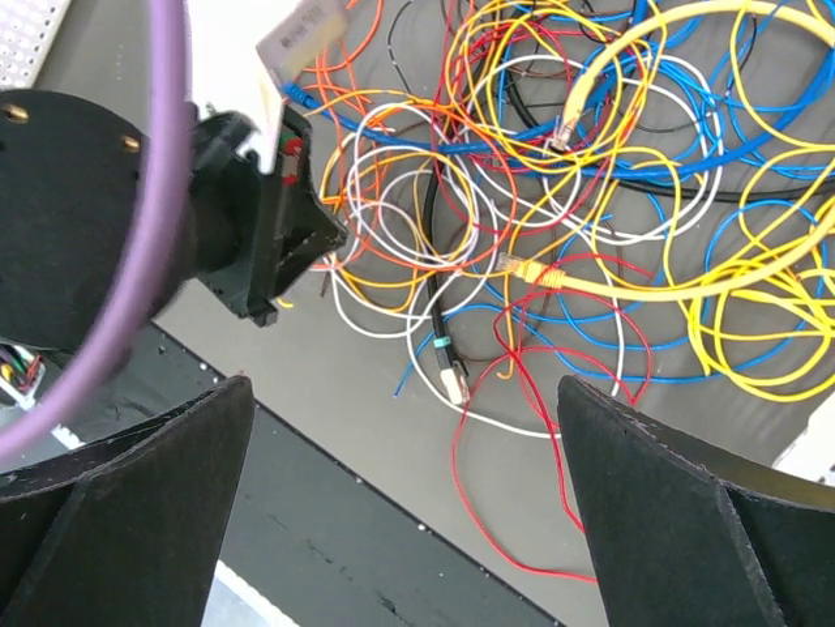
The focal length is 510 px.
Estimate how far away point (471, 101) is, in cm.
33.4
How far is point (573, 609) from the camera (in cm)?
32.1
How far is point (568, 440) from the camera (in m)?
0.139
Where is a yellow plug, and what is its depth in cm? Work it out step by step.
Position in the image: (531, 271)
Endpoints: (498, 261), (563, 282)
Span in the image = sqrt((563 - 498)^2 + (282 - 261)^2) = 68 px
Real span ≈ 4.3 cm
Depth = focal length * real span / span in the image = 510 * 4.3 / 68 = 32.2 cm
